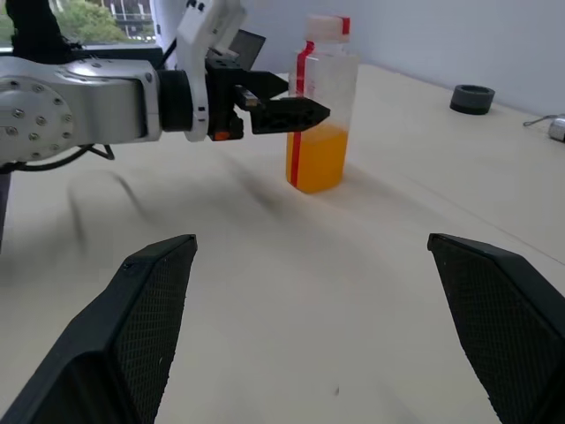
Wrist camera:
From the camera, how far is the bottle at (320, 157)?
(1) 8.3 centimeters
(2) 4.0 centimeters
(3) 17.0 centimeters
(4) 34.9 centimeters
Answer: (4)
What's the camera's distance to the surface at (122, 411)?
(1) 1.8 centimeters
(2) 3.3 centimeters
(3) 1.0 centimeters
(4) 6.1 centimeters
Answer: (4)
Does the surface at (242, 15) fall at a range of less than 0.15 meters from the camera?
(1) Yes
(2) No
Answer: (2)
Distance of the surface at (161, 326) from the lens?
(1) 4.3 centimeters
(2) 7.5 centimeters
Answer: (2)
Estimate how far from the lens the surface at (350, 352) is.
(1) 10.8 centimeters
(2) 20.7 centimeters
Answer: (2)
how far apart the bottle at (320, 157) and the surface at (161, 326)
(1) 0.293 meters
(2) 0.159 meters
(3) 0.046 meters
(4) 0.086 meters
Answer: (1)
